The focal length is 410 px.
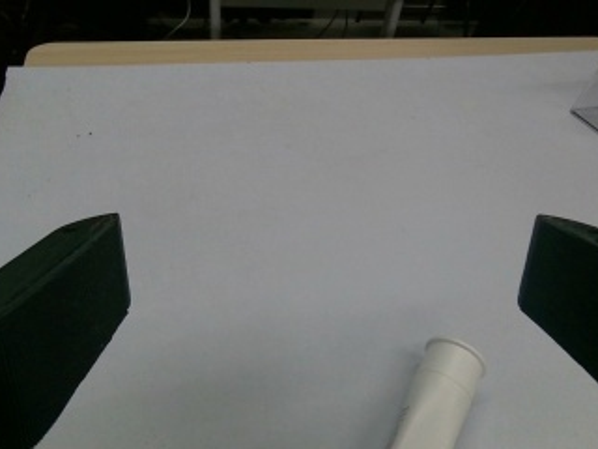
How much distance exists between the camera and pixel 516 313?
220 mm

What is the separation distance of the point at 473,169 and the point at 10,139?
32.8 centimetres

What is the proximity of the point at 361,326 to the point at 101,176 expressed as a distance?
0.596 feet

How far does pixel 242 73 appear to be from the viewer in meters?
0.36

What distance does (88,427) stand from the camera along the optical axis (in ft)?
0.52

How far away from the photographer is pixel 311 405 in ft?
0.57

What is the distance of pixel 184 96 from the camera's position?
0.33 metres

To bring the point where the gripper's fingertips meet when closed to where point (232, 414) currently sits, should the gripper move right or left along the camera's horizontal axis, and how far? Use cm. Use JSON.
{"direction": "left", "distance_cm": 3.7}

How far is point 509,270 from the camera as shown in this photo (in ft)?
0.79

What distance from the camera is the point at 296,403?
17.4 centimetres

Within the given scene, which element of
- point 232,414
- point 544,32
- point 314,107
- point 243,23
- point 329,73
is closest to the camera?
point 232,414

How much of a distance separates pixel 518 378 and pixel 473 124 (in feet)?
0.76

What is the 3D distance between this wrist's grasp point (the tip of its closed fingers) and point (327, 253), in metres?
0.12

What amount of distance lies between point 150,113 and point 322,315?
0.21 m

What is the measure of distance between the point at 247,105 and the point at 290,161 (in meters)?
0.08

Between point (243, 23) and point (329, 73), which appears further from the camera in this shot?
point (243, 23)

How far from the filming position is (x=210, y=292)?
207 millimetres

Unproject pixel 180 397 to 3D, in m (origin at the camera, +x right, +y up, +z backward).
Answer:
(-0.050, -0.073, -0.170)

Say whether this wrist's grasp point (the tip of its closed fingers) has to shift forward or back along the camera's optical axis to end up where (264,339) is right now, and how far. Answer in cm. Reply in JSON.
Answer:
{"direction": "forward", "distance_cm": 8.1}

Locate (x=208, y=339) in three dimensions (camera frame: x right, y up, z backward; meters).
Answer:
(-0.042, -0.054, -0.189)

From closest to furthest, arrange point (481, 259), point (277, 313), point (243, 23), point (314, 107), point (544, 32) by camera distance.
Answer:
point (277, 313) < point (481, 259) < point (314, 107) < point (544, 32) < point (243, 23)

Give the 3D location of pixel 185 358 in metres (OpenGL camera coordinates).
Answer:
(-0.051, -0.060, -0.182)

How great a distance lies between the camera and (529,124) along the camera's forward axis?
36.8 centimetres

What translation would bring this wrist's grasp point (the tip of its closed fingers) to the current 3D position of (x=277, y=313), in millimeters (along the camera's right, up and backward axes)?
(-20, -42, -92)

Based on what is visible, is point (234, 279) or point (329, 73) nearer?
point (234, 279)

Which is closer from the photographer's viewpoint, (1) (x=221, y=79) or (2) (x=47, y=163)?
(2) (x=47, y=163)

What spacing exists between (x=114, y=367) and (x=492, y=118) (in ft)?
1.16
